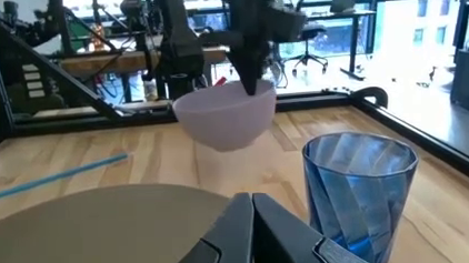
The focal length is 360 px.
the blue cup located at <360, 164> left-right offset from the gripper axis (mm; count right as positive): +108
lateral correction for the bowl located at <223, 118> (mm; use signs: + is right): -11
forward TCP travel left to the blue cup located at <360, 164> (mm): 195
end effector to the bowl located at <223, 118> axial (mm): 355
